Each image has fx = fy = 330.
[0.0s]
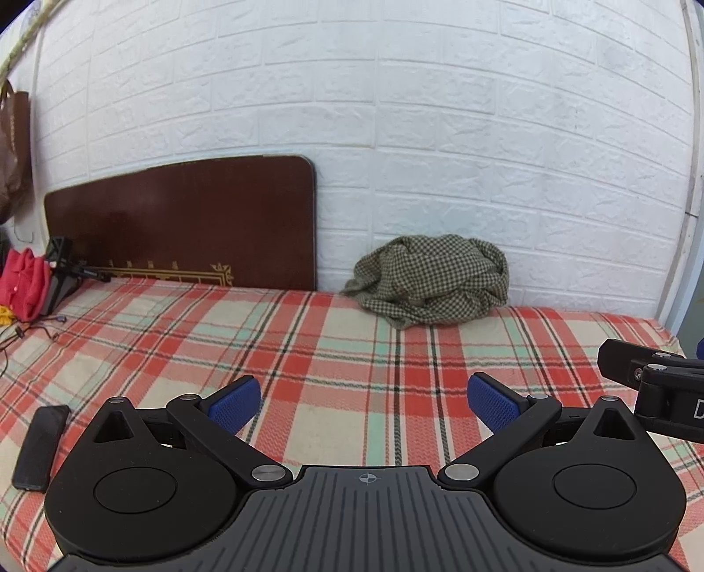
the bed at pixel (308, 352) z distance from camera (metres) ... 0.44
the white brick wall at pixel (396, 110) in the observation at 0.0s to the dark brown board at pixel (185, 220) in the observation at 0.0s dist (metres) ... 0.44
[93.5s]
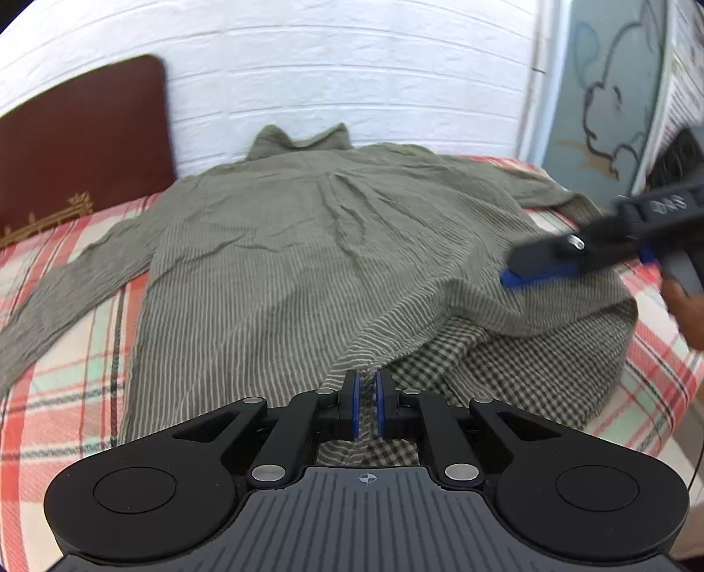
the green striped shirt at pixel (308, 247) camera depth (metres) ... 0.32
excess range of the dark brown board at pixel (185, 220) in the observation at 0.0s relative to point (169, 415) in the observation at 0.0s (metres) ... 0.48
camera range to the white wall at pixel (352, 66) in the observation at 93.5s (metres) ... 0.47
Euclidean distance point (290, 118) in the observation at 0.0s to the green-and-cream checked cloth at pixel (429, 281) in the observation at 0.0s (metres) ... 0.35
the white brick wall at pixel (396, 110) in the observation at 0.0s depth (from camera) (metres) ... 0.46
